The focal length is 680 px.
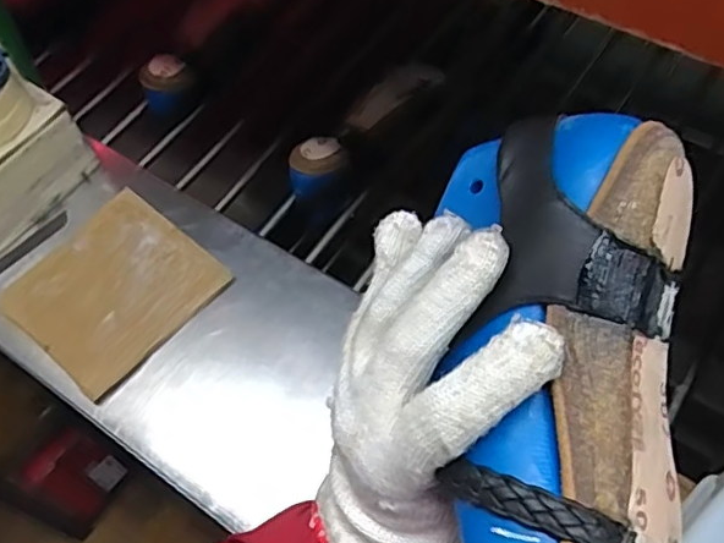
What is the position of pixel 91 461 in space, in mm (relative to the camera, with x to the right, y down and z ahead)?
(-492, 346, 1250)

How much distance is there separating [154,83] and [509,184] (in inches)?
26.59

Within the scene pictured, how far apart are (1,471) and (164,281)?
26.84 inches

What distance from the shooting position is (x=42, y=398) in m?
1.031

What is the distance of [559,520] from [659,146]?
132 millimetres

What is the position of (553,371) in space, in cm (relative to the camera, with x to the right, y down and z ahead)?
(6.2, 3.2, 21.9)

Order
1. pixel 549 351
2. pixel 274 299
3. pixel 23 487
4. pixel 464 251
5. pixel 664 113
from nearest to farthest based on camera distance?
pixel 549 351
pixel 464 251
pixel 274 299
pixel 664 113
pixel 23 487

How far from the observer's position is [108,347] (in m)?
0.661

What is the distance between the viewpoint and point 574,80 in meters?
0.885

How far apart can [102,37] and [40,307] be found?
0.484 metres

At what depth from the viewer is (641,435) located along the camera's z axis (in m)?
0.227

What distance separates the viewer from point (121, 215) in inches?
29.02

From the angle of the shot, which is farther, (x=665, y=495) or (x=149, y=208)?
(x=149, y=208)

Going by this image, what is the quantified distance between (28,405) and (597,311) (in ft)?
3.232

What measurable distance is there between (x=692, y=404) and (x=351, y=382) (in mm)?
805

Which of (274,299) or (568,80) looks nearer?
(274,299)

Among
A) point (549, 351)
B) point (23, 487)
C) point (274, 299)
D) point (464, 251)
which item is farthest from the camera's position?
point (23, 487)

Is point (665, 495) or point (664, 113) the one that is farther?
point (664, 113)

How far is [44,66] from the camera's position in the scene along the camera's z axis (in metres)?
0.963

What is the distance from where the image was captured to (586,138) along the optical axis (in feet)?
0.815

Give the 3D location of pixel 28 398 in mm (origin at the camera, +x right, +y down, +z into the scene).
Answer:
(-485, 184, 1004)

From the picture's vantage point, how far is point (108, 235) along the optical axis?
0.726m

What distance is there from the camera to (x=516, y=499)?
210mm
